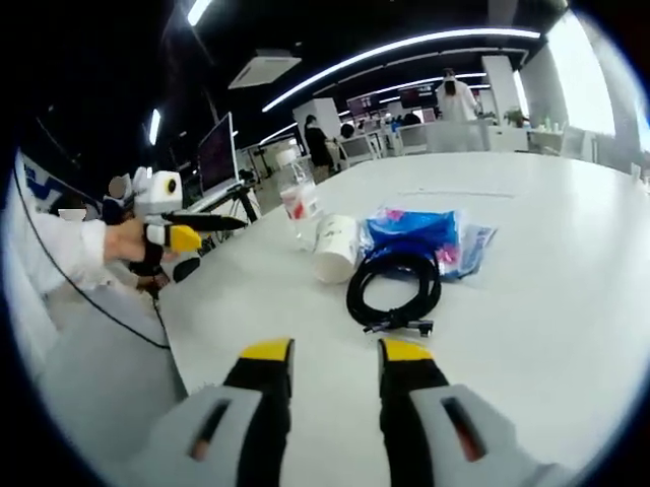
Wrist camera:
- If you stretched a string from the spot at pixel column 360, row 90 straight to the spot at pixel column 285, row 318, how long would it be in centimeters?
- Roughly 608.8 centimetres.
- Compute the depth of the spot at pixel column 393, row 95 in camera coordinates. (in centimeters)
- That's 434.0 centimetres.
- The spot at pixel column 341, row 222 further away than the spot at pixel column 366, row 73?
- No
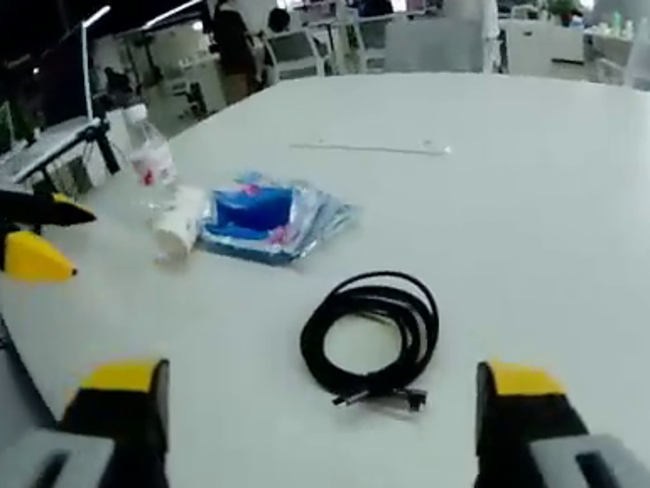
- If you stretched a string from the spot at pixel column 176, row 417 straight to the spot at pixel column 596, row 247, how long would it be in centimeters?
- Roughly 42.0 centimetres.
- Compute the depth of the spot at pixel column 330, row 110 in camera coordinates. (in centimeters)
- That's 80.3 centimetres.
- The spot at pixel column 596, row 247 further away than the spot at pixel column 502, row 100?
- No
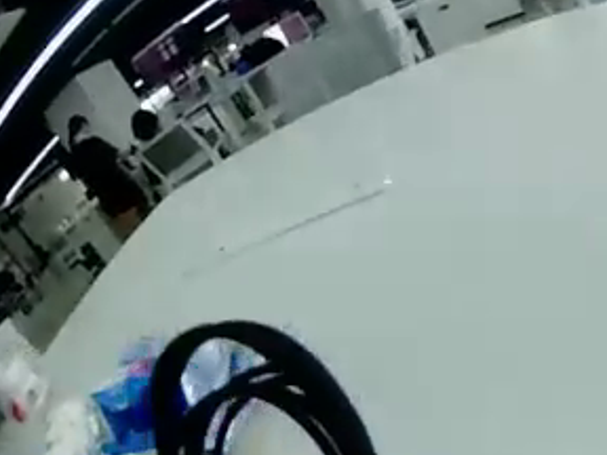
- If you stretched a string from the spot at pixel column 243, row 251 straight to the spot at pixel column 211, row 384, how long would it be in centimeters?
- Roughly 26.4 centimetres.
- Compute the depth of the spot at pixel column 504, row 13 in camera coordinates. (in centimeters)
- That's 333.5 centimetres.
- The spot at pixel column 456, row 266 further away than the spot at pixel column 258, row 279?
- No
